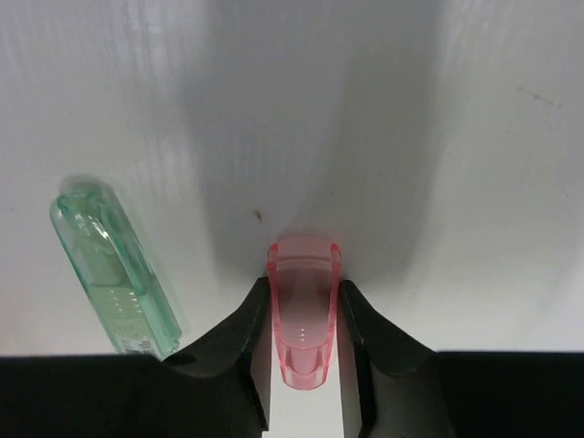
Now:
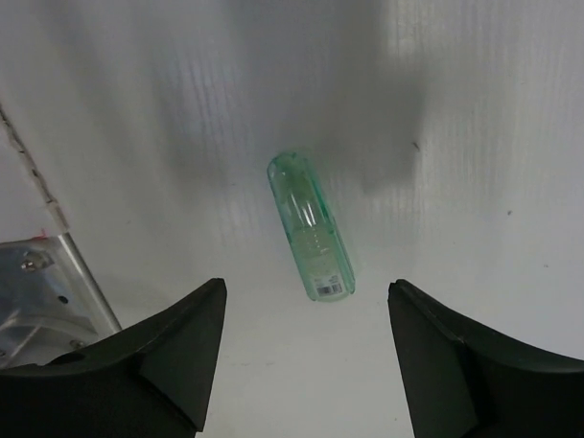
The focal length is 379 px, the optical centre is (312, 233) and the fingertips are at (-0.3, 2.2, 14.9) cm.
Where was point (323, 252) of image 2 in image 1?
[132, 315]
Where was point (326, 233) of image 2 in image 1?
[136, 295]
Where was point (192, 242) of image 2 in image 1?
out of view
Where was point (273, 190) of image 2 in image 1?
[59, 234]
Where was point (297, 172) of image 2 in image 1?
[94, 220]
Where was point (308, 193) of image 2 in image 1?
[110, 246]
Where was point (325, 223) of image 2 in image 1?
[135, 285]
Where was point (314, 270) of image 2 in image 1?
[120, 331]
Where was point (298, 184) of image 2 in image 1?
[96, 233]
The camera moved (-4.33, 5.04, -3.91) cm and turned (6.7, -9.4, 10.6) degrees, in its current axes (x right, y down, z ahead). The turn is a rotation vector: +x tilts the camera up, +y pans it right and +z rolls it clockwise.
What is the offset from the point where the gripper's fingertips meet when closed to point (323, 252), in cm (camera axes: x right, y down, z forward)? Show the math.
Match in image 1: (132, 315)
Lens distortion: small
Without the rotation = (132, 315) rotated by (-6.7, 9.4, -10.6) degrees = (219, 382)
Parallax in y = 382 - 252 = 130 px
Pixels from centre = 382 - 233 = 149 px
Depth = (focal length * move down - pixels from centre * move ahead) / parallax = (379 * 5.04 - 149 * (-3.91)) / 130 = (1910.16 - (-582.59)) / 130 = 2492.75 / 130 = 19.2 cm
Right of the camera = (x - centre x) * depth / focal length = (323 - 312) * 19.2 / 379 = 0.6 cm
Down from the camera = (y - centre y) * depth / focal length = (252 - 233) * 19.2 / 379 = 1.0 cm
Offset = (right, down, depth) - fingertips = (0.6, 1.0, 19.2) - (-0.3, 2.2, 14.9) = (0.9, -1.2, 4.3) cm
Would the fingertips close on that exact spot? no
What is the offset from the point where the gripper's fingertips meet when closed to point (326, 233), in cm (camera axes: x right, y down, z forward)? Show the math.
Match in image 1: (136, 295)
Lens distortion: small
Without the rotation = (136, 295) rotated by (-6.7, 9.4, -10.6) degrees = (220, 362)
Parallax in y = 362 - 233 = 129 px
Pixels from centre = 362 - 233 = 129 px
Depth = (focal length * move down - pixels from centre * move ahead) / parallax = (379 * 5.04 - 129 * (-3.91)) / 129 = (1910.16 - (-504.39)) / 129 = 2414.55 / 129 = 18.7 cm
Right of the camera = (x - centre x) * depth / focal length = (326 - 312) * 18.7 / 379 = 0.7 cm
Down from the camera = (y - centre y) * depth / focal length = (233 - 233) * 18.7 / 379 = 0.0 cm
Offset = (right, down, depth) - fingertips = (0.7, 0.0, 18.7) - (-0.3, 2.2, 14.9) = (1.0, -2.2, 3.8) cm
Would the fingertips close on that exact spot? no
